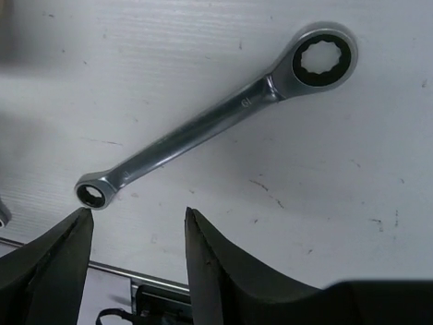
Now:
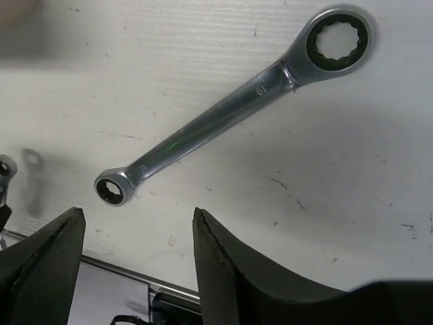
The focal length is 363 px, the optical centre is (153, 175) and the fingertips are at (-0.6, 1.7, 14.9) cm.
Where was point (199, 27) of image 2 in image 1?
[184, 38]
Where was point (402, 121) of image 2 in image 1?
[376, 131]
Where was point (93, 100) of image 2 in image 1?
[71, 106]
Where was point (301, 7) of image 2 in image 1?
[287, 23]
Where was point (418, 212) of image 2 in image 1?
[386, 209]
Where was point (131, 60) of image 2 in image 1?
[112, 68]
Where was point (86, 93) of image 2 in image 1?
[63, 100]
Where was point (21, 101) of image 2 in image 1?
out of view
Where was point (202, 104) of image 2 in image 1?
[186, 113]
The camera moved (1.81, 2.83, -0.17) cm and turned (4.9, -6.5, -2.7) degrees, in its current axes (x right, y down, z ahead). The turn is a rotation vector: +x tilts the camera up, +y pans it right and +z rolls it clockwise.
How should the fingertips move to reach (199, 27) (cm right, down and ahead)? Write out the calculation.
Same point in image 1: (184, 38)
Lens distortion: small
With the camera's turn undone = (184, 38) rotated by (-4.9, 6.5, 2.7) degrees = (230, 73)
Parallax in y = 73 - 27 = 46 px
Pixels from centre = 73 - 175 = -102 px
Depth = (focal length * move down - pixels from centre * move ahead) / parallax = (363 * 2.83 - (-102) * (-0.17)) / 46 = (1027.29 - 17.34) / 46 = 1009.95 / 46 = 22.0 cm
Right of the camera = (x - centre x) * depth / focal length = (199 - 153) * 22.0 / 363 = 2.8 cm
Down from the camera = (y - centre y) * depth / focal length = (27 - 175) * 22.0 / 363 = -9.0 cm
From the fingertips = (right, down, depth) - fingertips = (2.8, -9.0, 22.0) - (-0.6, 1.7, 14.9) = (3.4, -10.7, 7.1) cm
If I closed now, would that point be between the fingertips? no
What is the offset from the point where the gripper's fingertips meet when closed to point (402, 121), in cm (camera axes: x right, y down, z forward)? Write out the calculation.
Same point in image 1: (376, 131)
Lens distortion: small
With the camera's turn undone = (376, 131) rotated by (-4.9, 6.5, 2.7) degrees = (437, 172)
Parallax in y = 172 - 121 = 51 px
Pixels from centre = 172 - 175 = -3 px
Depth = (focal length * move down - pixels from centre * move ahead) / parallax = (363 * 2.83 - (-3) * (-0.17)) / 51 = (1027.29 - 0.51) / 51 = 1026.78 / 51 = 20.1 cm
Right of the camera ~ 13.9 cm
Down from the camera ~ -3.1 cm
From the fingertips = (right, down, depth) - fingertips = (13.9, -3.1, 20.1) - (-0.6, 1.7, 14.9) = (14.5, -4.8, 5.2) cm
If I closed now, would that point be between the fingertips? no
